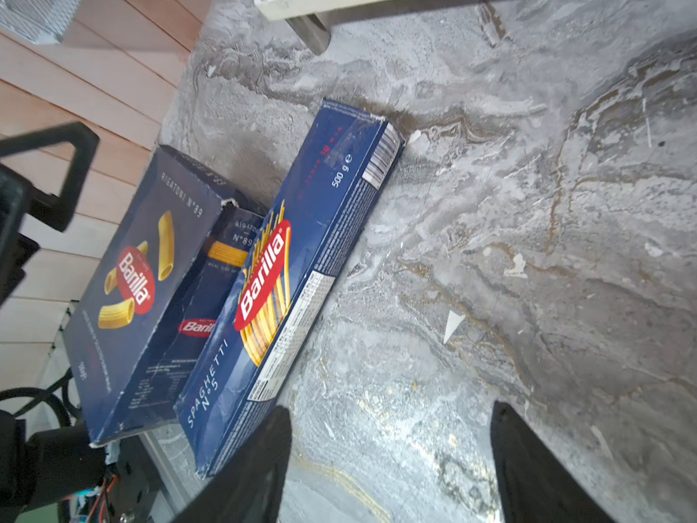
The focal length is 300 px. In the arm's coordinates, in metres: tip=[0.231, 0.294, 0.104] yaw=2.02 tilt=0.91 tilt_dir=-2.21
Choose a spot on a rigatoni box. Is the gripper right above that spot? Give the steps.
Rigatoni box: pixel (132, 286)
Spot straight below the gripper: (465, 390)
Offset right in the image: about -0.248 m
Offset up in the image: about 0.070 m
Image right, in the arm's axes = (cos(yaw), sin(yaw)) = (cos(2.02), sin(2.02)) = (-0.434, 0.901)
Image up, in the arm's axes = (-sin(yaw), cos(yaw)) = (-0.901, -0.434)
Move = offset right * image right + offset up * image up = -0.248 * (-0.434, 0.901) + 0.070 * (-0.901, -0.434) = (0.045, -0.254) m
New position = tip + move = (0.231, 0.294) + (0.045, -0.254) = (0.276, 0.040) m
Distance to move = sqrt(0.045^2 + (-0.254)^2) = 0.258 m
Lined up (within 0.02 m)? 0.258 >= 0.02, so no
